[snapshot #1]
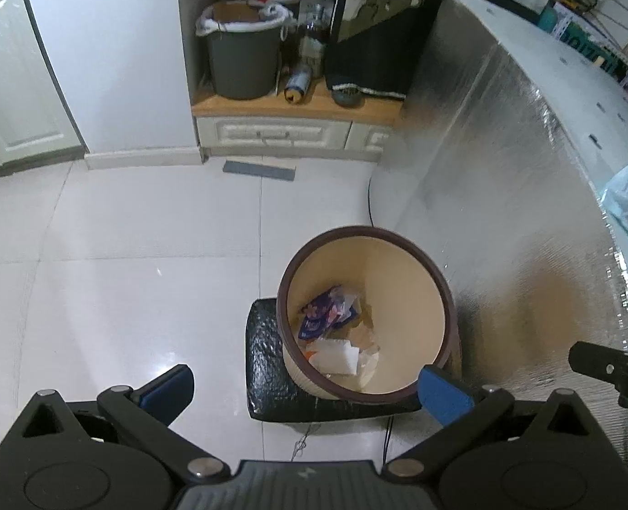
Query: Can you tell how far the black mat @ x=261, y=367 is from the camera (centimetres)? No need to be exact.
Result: The black mat @ x=261, y=367 sits 65 cm from the camera.
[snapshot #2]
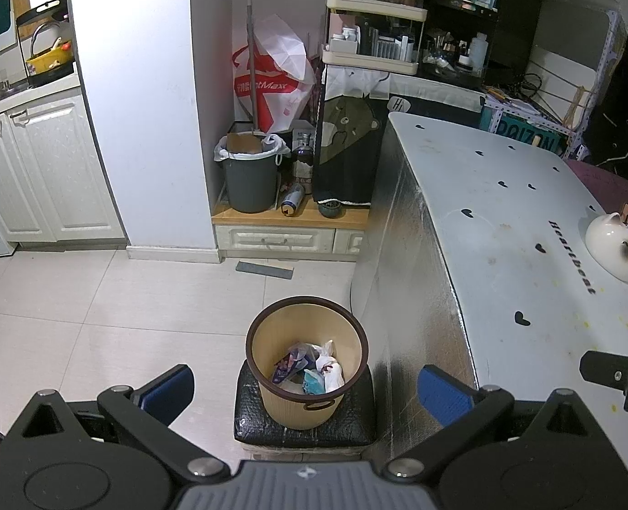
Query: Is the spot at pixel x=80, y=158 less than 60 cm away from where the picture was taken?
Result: no
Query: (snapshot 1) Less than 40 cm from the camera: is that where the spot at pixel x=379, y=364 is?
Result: no
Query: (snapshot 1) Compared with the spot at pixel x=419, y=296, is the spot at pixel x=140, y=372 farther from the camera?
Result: yes
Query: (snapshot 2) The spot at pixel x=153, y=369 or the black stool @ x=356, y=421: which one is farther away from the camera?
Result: Given the spot at pixel x=153, y=369 and the black stool @ x=356, y=421, the farther one from the lens is the spot at pixel x=153, y=369.
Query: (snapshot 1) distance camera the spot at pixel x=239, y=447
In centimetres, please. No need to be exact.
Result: The z-distance from the camera to the spot at pixel x=239, y=447 is 75 cm.
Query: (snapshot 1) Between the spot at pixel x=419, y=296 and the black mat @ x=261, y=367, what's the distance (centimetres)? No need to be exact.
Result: The direct distance between the spot at pixel x=419, y=296 and the black mat @ x=261, y=367 works out to 34 cm.
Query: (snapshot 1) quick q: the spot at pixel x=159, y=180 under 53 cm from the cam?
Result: no
